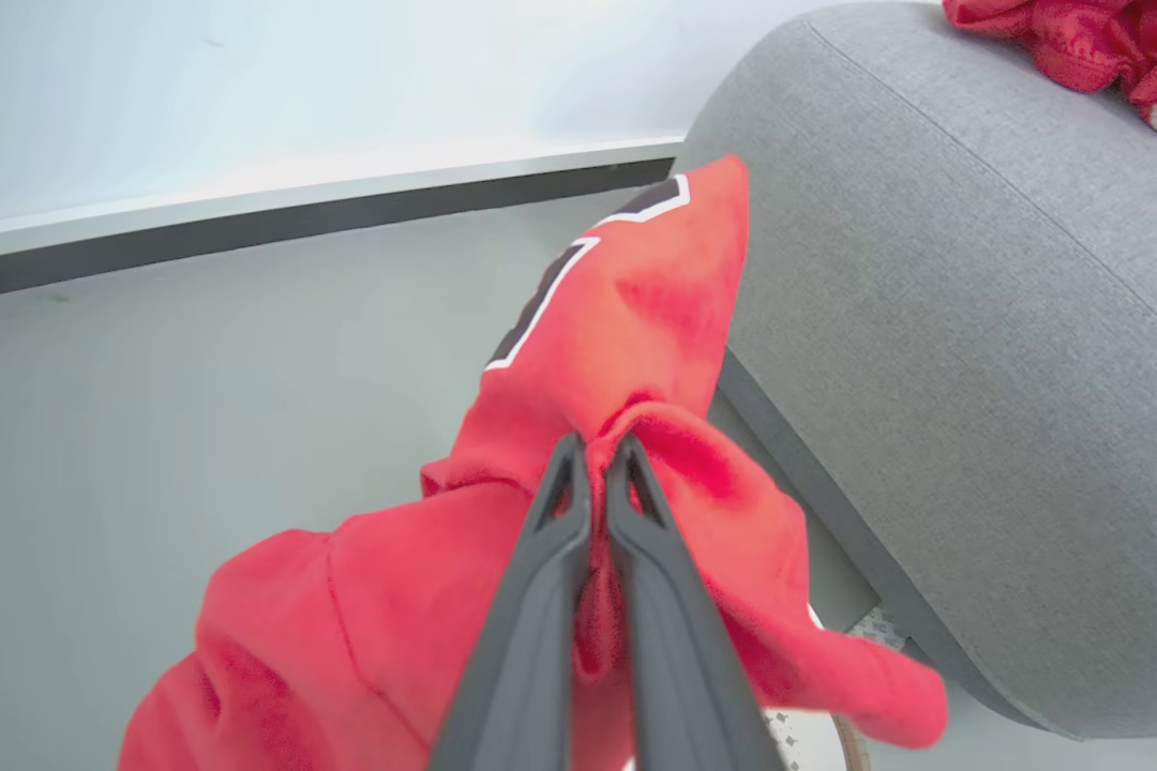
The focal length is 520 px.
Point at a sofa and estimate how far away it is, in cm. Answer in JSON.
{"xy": [973, 376], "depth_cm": 31.5}
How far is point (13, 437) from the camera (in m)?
0.39
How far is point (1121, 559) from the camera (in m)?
0.28
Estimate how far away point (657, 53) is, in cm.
61.4
